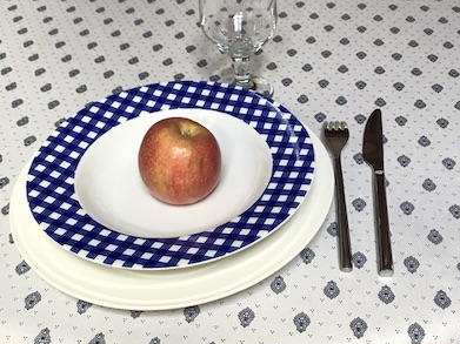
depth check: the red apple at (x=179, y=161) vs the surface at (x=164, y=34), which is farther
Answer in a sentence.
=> Out of the red apple at (x=179, y=161) and the surface at (x=164, y=34), the one further from the camera is the surface at (x=164, y=34).
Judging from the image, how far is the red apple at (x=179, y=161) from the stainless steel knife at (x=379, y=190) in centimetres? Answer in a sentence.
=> The red apple at (x=179, y=161) and the stainless steel knife at (x=379, y=190) sit about 18.6 centimeters from each other.
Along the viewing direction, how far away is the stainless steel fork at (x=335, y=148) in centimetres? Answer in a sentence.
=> The estimated depth of the stainless steel fork at (x=335, y=148) from the camera is 96.2 centimeters.
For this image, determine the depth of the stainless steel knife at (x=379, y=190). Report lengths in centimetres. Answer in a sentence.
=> The distance from the camera to the stainless steel knife at (x=379, y=190) comes out to 92.0 centimeters.
